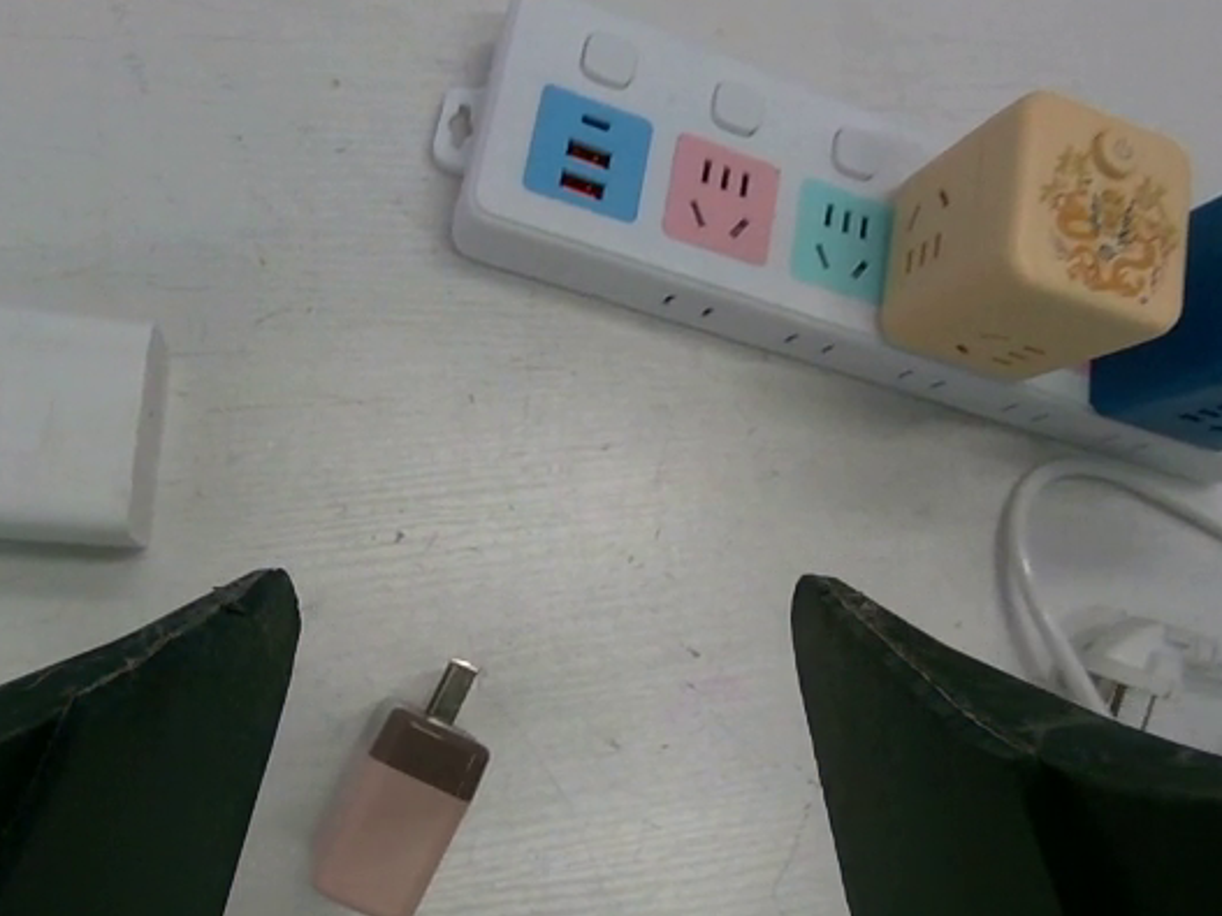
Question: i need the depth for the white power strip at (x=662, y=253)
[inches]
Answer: 10.3 in.

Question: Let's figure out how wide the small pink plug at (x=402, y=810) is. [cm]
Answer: 2.8 cm.

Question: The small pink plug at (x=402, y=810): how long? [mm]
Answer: 62 mm.

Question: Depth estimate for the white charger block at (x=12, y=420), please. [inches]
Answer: 8.1 in.

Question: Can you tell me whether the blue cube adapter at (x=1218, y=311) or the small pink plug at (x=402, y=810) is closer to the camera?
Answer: The small pink plug.

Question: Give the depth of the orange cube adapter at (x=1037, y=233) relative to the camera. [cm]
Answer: 22.5 cm.

